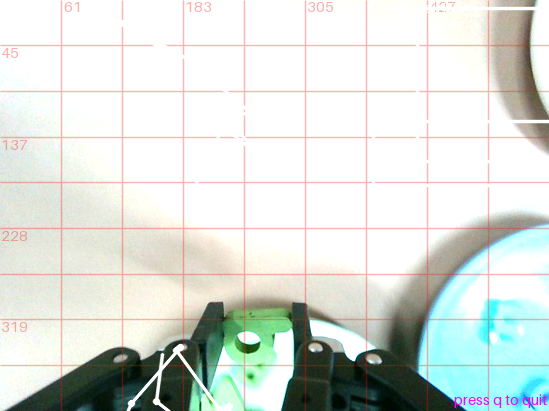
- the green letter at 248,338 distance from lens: 16 cm.
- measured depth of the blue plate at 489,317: 24 cm.
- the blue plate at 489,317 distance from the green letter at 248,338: 19 cm.
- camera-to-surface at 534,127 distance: 24 cm.
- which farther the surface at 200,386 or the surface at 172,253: The surface at 172,253.
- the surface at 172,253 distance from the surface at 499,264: 23 cm.
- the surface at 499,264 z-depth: 24 cm.
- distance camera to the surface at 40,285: 23 cm.
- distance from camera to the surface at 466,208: 24 cm.
